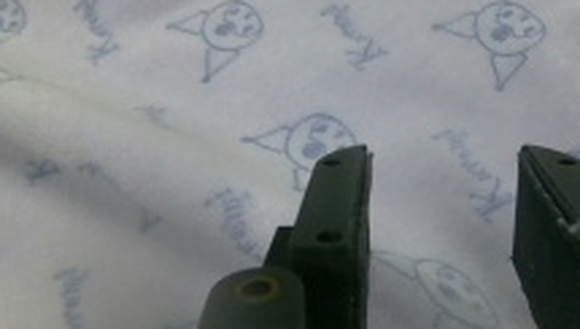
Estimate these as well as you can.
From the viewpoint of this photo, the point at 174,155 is 173 mm away.
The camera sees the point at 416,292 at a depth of 134 mm.
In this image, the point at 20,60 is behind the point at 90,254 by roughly 47 mm.
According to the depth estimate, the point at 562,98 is 161 mm from the camera.
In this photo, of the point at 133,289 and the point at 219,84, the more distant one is the point at 219,84.
